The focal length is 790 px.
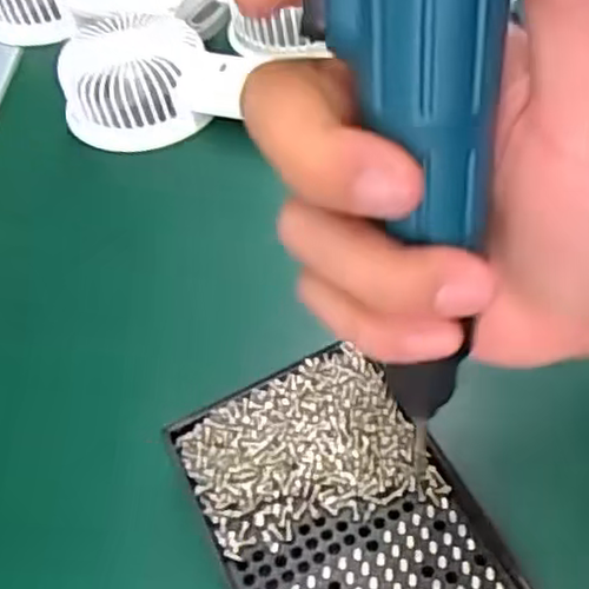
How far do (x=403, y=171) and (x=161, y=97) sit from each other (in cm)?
31.3

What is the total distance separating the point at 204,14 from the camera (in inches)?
19.68

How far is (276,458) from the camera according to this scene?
1.001ft

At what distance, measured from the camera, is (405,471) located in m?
0.29

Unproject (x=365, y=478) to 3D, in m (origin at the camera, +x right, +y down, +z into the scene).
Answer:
(0.028, 0.069, 0.295)

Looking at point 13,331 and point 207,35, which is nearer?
point 13,331

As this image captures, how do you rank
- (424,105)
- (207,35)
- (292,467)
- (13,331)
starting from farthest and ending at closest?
(207,35) > (13,331) > (292,467) > (424,105)

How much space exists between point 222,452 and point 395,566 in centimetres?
7.9

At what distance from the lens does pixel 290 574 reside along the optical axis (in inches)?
11.09

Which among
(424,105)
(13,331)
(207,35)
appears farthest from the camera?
(207,35)

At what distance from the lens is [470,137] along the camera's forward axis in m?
0.17

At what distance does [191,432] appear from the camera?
0.32 m

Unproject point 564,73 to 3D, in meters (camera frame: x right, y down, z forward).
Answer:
(0.059, -0.048, 0.162)

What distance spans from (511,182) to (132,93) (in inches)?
12.37

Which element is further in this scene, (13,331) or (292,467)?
(13,331)

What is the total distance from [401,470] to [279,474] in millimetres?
46

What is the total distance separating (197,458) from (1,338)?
0.451ft

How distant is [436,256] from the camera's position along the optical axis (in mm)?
181

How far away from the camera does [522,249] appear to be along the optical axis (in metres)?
0.19

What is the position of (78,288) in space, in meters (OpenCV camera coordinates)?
(-0.104, -0.003, 0.414)

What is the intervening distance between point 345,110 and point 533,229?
53 mm

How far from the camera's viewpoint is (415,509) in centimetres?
28.7
